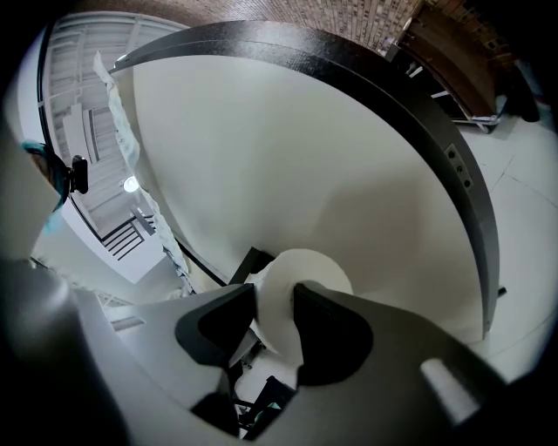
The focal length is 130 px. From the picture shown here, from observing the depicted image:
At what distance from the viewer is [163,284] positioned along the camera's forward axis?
7.040 feet

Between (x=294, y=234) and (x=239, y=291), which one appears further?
(x=294, y=234)

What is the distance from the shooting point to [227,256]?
0.362 meters

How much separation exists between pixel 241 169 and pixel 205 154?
0.180 feet

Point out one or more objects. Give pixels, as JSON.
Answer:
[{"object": "roll", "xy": [305, 266]}]

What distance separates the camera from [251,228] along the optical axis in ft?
0.612

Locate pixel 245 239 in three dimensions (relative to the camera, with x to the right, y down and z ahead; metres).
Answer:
(-0.055, 0.031, 0.219)

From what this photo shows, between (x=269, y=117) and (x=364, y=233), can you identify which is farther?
(x=364, y=233)

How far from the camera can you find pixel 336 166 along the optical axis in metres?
0.081

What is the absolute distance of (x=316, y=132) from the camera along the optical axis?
0.240 feet

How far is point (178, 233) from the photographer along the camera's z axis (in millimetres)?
652

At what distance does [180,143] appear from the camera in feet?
0.460

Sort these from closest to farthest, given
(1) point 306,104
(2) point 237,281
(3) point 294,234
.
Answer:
(1) point 306,104 → (3) point 294,234 → (2) point 237,281

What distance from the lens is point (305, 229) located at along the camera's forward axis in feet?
0.441

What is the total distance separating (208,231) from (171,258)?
3.947 ft

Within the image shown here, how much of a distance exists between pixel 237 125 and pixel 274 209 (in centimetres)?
8.6

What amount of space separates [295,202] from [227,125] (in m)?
0.093

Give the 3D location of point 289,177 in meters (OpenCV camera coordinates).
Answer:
(0.009, -0.036, 0.104)
